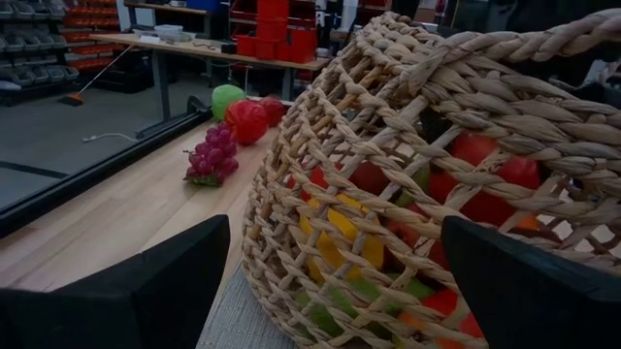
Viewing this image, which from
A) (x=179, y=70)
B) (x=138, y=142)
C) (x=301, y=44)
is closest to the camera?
(x=138, y=142)

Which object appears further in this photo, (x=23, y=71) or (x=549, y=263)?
(x=23, y=71)

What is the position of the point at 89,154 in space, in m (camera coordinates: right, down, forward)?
(-1.648, -0.169, 2.296)

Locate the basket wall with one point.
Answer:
(389, 145)

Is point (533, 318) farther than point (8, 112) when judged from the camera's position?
No

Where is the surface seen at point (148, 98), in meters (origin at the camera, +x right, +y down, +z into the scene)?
(-1.918, -0.924, 3.647)

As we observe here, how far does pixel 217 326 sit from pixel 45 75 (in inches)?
169.46

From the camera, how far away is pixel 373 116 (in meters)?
0.168

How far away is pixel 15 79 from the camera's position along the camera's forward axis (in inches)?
123.05

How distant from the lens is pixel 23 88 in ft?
10.420

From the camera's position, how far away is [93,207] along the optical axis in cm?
36.7

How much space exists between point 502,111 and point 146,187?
1.372ft

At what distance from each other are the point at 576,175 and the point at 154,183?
1.457ft

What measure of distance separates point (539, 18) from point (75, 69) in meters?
4.487

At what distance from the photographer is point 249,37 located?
195.3 centimetres

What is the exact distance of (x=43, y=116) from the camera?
2.883 m

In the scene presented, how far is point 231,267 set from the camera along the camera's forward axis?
0.303 meters

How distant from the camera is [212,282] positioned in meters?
0.092
